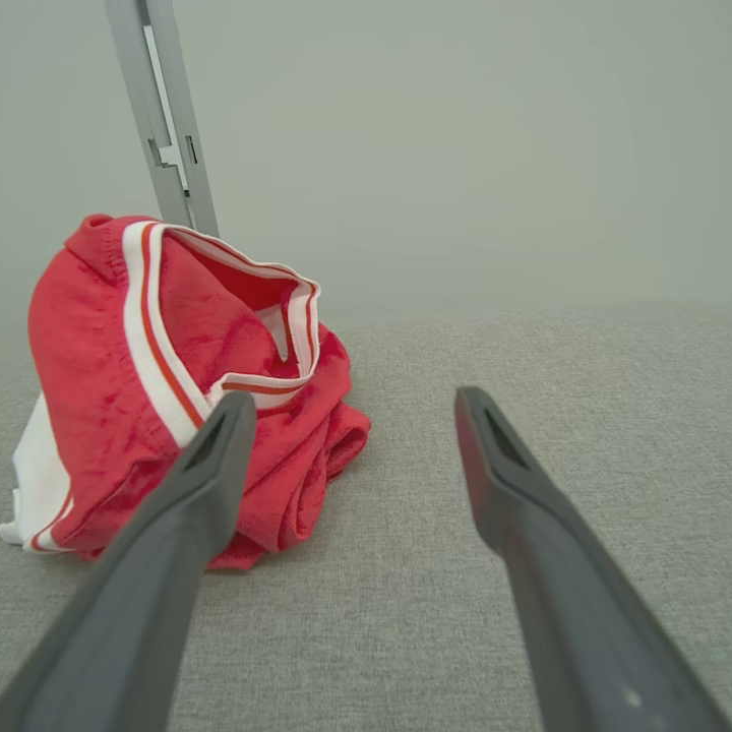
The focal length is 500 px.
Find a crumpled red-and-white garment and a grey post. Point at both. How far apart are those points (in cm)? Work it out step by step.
Crumpled red-and-white garment: at (124, 366), depth ≈ 18.6 cm
Grey post: at (169, 123), depth ≈ 66.5 cm
Gap across the image ≈ 35.5 cm
Depth gap = 66.5 - 18.6 = 47.9 cm
Straight-line distance = √(gap across the image² + depth gap²) = √(35.5² + 47.9²) = 59.6 cm
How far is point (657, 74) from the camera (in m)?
0.628
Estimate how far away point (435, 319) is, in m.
0.435
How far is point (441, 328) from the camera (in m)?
0.418
